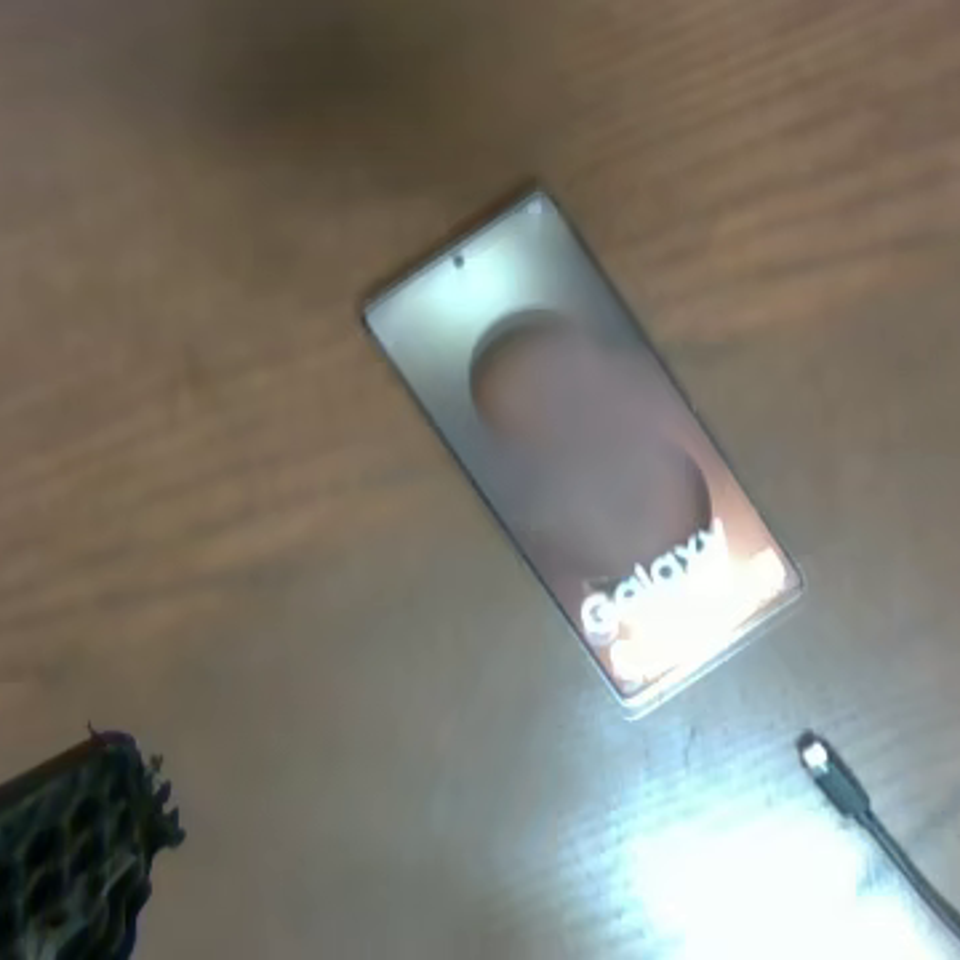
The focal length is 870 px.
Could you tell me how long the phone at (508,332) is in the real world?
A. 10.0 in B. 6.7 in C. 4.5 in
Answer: B.
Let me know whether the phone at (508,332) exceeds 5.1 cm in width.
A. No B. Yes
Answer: B.
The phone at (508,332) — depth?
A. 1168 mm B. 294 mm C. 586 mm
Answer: B.
